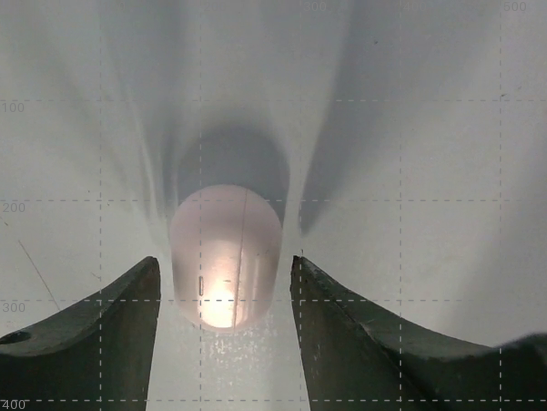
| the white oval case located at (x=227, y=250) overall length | 48 mm |
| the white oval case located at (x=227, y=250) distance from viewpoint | 112 mm |
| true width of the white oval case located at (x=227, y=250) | 33 mm |
